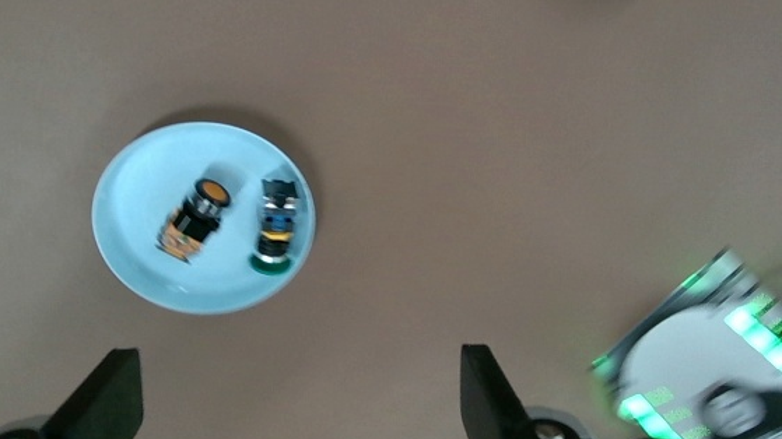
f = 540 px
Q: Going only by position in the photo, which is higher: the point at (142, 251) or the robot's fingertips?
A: the point at (142, 251)
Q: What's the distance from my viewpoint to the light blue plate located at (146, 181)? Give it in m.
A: 0.46 metres
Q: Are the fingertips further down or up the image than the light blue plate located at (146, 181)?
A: down
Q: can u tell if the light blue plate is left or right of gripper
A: left
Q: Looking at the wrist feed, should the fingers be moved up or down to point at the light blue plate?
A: up
